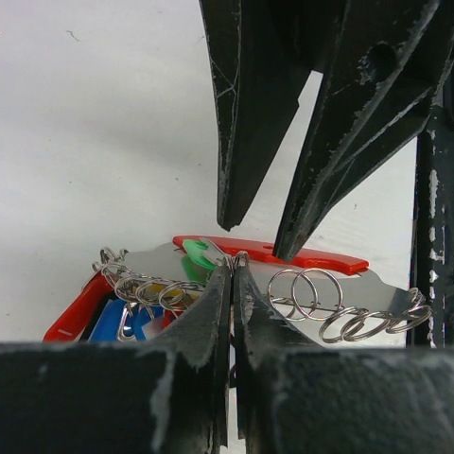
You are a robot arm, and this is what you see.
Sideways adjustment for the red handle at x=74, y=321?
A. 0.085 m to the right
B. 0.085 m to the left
B
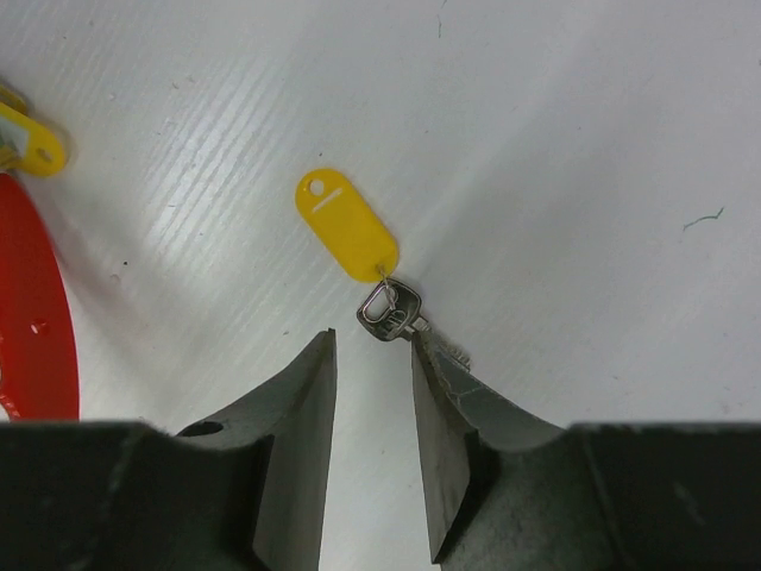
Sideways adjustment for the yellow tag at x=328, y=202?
0.017 m to the left
